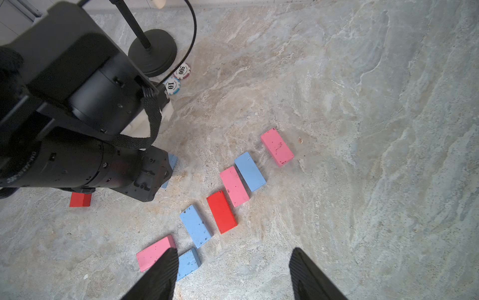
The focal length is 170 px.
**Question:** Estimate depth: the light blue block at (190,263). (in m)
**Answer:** It's roughly 0.265 m from the lens.

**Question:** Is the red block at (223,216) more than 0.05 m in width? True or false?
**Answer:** false

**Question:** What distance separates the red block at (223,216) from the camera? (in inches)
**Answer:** I'd estimate 10.8 in.

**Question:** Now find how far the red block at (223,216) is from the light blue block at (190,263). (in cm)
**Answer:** I get 8.4 cm.

